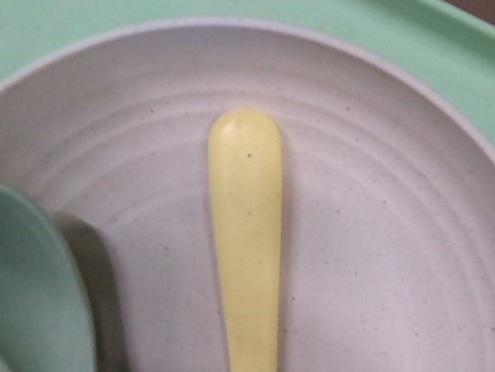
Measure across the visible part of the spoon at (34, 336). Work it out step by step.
Actual size: about 2.9 cm
Edge pixels: (0, 357), (88, 305)
Apparent size = sqrt((88 - 0)^2 + (357 - 305)^2) = 102 px
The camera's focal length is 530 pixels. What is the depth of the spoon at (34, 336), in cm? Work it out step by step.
Distance = focal length * actual size / apparent size = 530 * 2.9 / 102 = 15.1 cm
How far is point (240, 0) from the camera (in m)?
0.169
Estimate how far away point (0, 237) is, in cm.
14.6
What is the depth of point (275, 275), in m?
0.155
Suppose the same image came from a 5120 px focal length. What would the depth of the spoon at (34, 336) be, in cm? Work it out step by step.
Distance = focal length * actual size / apparent size = 5120 * 2.9 / 102 = 145.6 cm
